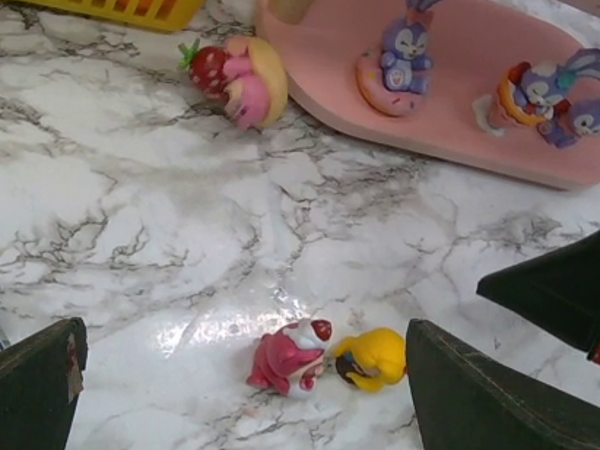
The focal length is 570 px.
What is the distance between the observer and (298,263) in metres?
0.408

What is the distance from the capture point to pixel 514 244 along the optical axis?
51.0cm

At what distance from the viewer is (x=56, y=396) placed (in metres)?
0.124

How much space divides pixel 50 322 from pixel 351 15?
33.1 cm

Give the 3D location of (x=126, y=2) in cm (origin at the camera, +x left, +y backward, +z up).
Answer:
(11.6, -38.3, 14.8)

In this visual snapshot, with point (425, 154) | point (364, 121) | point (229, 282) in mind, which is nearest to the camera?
point (229, 282)

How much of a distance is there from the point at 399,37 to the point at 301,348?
0.241 metres

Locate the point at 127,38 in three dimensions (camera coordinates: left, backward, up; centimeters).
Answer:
(12.4, -41.2, 13.3)

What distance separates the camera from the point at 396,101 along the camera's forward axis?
439 mm

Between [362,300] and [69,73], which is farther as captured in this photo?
[362,300]

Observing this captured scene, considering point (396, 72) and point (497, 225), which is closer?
point (396, 72)

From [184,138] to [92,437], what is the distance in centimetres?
20.7

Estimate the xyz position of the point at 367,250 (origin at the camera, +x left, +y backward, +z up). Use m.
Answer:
(-0.051, -0.439, -0.020)

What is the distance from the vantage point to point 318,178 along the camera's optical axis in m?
0.442

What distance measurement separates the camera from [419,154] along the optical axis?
1.635 ft

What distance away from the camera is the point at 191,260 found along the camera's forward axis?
14.73 inches

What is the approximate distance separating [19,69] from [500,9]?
17.22 inches

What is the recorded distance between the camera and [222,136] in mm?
418

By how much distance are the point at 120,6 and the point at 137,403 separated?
26.2 cm

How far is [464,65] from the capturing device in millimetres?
518

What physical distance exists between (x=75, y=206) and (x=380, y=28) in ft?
0.946

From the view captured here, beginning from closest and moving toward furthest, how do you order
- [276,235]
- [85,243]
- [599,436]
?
[599,436] → [85,243] → [276,235]

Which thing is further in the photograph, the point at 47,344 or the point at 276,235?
the point at 276,235
